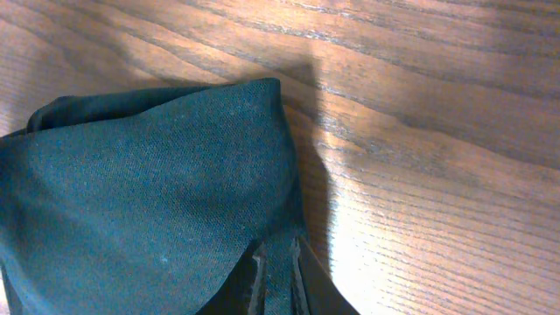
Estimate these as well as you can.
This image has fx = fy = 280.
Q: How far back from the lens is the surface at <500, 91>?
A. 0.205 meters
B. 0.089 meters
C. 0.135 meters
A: C
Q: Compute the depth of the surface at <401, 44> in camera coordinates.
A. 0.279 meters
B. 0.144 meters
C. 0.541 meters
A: B
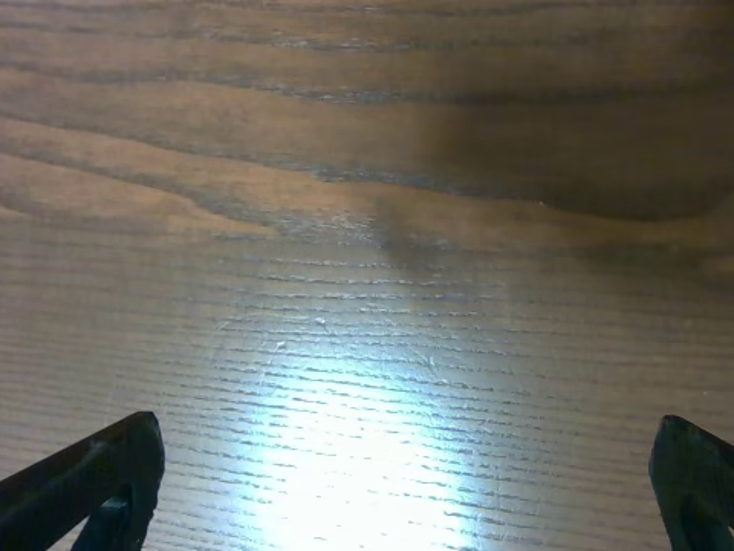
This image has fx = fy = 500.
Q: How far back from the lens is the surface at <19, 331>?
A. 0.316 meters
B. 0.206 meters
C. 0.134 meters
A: B
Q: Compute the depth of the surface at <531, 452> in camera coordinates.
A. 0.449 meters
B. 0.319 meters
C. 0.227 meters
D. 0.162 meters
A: D
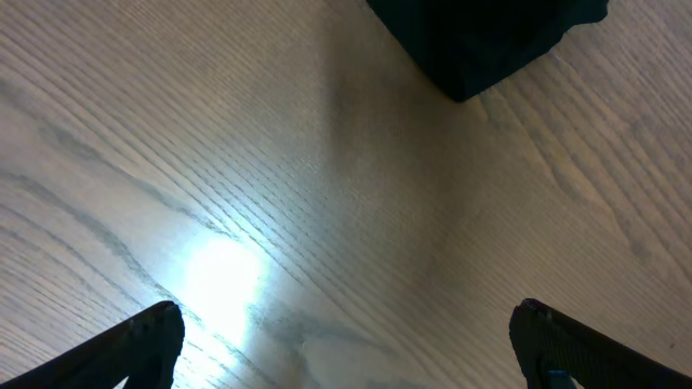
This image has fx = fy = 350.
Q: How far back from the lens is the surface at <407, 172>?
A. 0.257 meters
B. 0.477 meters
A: A
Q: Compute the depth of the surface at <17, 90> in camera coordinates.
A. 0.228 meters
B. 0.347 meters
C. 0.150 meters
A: A
